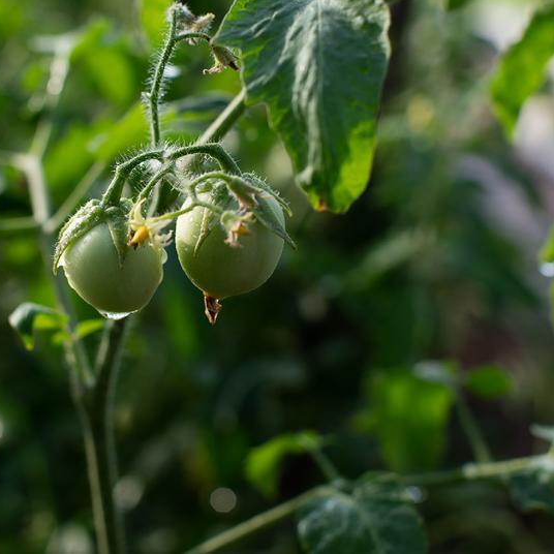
Question: how far away is the plant stem @ 86,383 from the green unripe tomato @ 225,257
A rough figure will do.
Answer: 8 centimetres

Question: Distance between the green leaf @ 316,73 and point 394,409 please
A rough figure will do.
Answer: 22 centimetres

Question: depth of the green unripe tomato @ 225,257
A rough figure will do.
Answer: 33 centimetres

Question: Relative to the camera, is the plant stem @ 86,383 nearer than the green leaf @ 316,73? (yes/no)
Answer: no

Question: distance from camera to point 100,235? A rough figure will do.
Answer: 34 centimetres

